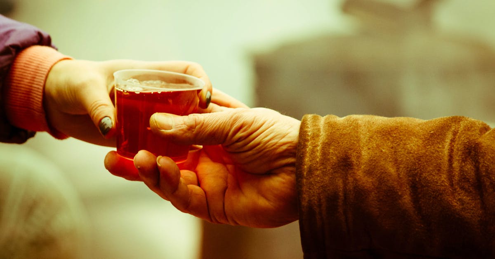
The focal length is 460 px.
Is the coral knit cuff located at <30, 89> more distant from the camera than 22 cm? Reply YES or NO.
YES
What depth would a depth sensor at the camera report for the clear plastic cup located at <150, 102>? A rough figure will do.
32 cm
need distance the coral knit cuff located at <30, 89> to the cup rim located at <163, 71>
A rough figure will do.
16 cm
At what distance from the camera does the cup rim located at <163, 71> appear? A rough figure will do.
36 cm
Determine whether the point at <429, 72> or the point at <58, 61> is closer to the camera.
The point at <58, 61>
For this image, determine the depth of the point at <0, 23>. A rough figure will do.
43 cm
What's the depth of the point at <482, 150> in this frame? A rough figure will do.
30 cm
